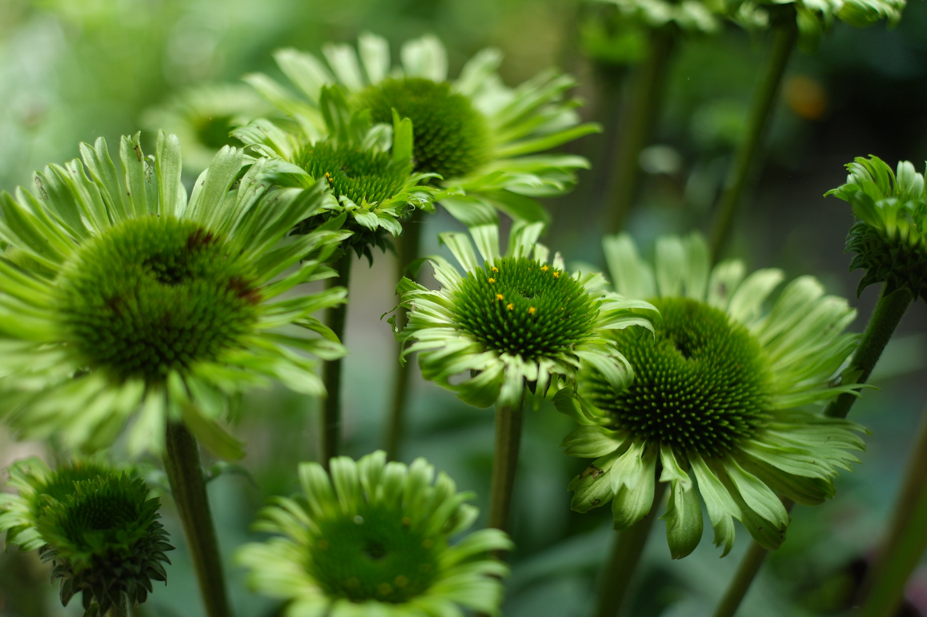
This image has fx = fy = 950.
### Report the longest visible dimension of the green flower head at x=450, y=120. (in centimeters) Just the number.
9.1

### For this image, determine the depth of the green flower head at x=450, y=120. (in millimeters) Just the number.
254

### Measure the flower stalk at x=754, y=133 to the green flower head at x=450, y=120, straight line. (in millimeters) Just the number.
90

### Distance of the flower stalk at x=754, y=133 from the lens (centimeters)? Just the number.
27.5

